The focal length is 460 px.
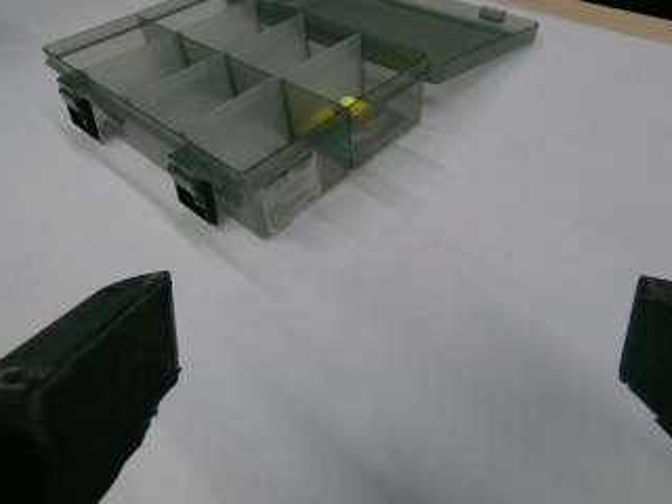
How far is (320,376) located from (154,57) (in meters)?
0.23

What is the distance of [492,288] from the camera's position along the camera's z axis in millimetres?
188

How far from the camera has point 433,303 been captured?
7.36 inches

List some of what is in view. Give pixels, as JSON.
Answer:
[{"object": "wall", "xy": [347, 103]}]

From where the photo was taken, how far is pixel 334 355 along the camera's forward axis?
0.17m

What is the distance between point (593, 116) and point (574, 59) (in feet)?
0.23

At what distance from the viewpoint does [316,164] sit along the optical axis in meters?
0.21

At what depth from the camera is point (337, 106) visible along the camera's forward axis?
221mm

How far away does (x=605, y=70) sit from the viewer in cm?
29.4

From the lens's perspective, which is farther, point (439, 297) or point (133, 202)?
point (133, 202)

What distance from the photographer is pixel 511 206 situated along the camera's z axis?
0.22 metres

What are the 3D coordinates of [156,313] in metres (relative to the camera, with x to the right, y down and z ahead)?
(-0.031, 0.011, 0.080)

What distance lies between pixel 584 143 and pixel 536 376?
149mm

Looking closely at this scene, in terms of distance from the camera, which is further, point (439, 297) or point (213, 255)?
point (213, 255)

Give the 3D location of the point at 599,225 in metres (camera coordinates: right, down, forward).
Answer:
(0.122, -0.012, 0.205)

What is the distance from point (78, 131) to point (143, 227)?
0.12 meters

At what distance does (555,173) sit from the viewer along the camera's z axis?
0.765ft

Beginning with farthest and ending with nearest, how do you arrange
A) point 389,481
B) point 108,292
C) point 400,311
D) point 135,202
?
point 135,202 → point 400,311 → point 389,481 → point 108,292
